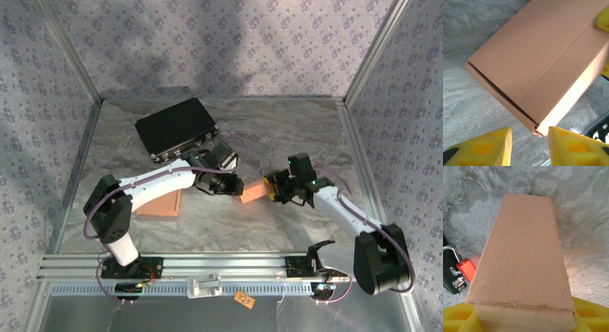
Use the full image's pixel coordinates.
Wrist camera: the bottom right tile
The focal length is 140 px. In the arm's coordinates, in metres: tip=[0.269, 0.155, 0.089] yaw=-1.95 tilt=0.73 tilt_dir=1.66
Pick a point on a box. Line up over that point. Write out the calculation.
Box: at (522, 259)
Going straight down, the gripper lands at: (569, 243)
Offset right in the image ≈ -0.004 m
Offset up in the image ≈ 0.036 m, ignoring height (the point only appears below the landing spot because of the viewpoint)
Image right, in the arm's axes = (cos(yaw), sin(yaw)) = (cos(-1.95), sin(-1.95)) = (-0.370, -0.929)
Image up, in the arm's axes = (-sin(yaw), cos(yaw)) = (0.929, -0.370)
Move = offset right · image right + offset up · image up = -0.004 · (-0.370, -0.929) + 0.036 · (0.929, -0.370) = (0.035, -0.010) m
Target = tip + move = (0.269, 0.155) + (0.035, -0.010) = (0.304, 0.145) m
Length of the move = √(0.035² + (-0.010)²) = 0.036 m
Lined up to begin with (within 0.02 m)? 0.036 ≥ 0.02, so no
